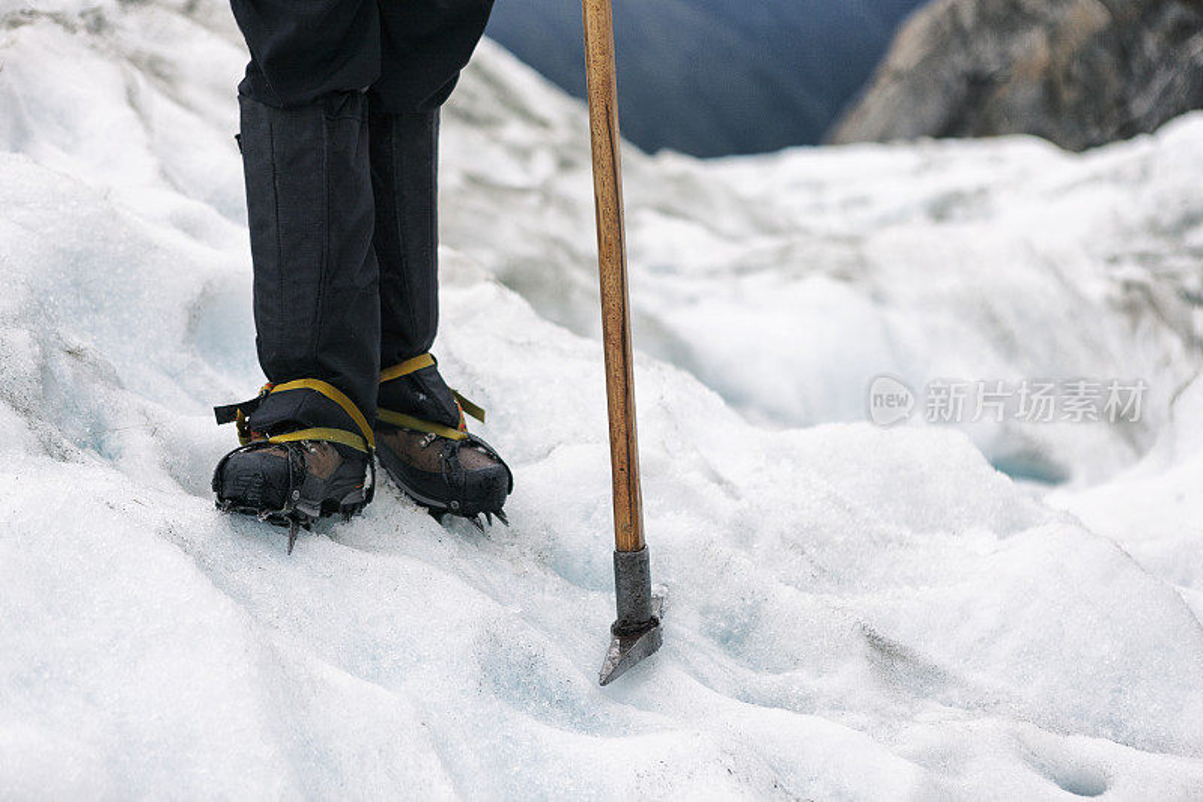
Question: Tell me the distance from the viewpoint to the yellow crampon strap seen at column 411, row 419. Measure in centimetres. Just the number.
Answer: 194.6

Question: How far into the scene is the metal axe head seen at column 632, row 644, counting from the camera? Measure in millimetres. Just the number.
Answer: 1711

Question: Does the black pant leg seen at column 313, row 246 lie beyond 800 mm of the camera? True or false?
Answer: true

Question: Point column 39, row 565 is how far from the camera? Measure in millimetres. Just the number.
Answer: 1492

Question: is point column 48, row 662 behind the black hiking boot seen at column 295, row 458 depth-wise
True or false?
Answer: false

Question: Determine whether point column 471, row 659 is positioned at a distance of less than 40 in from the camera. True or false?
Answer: false

